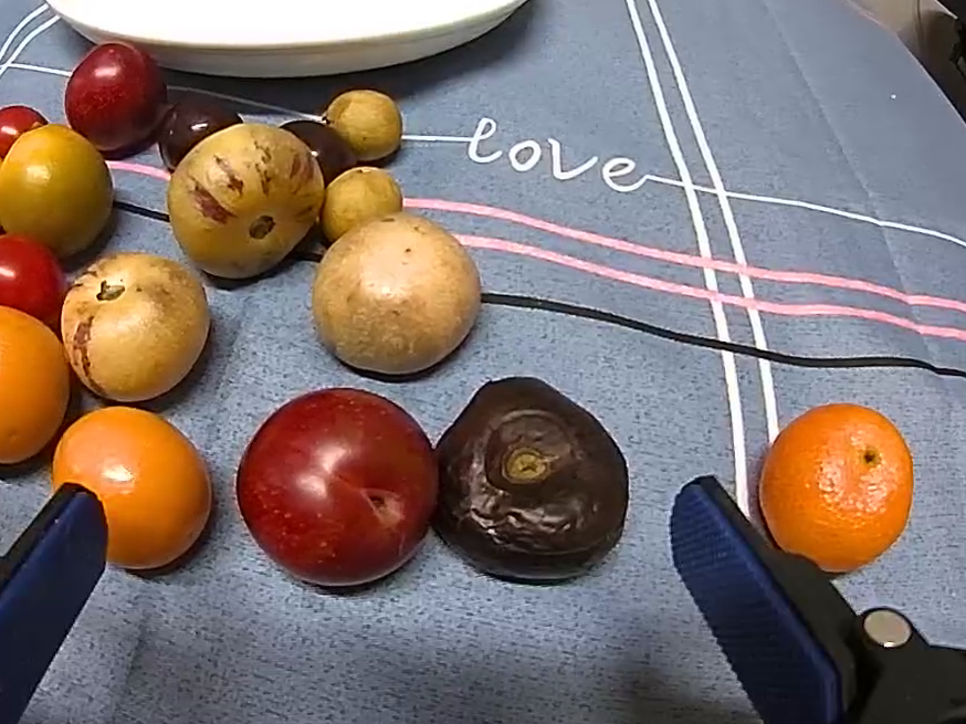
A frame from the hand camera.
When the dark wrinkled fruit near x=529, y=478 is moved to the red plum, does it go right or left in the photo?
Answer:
Left
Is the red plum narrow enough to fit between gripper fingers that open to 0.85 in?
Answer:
No
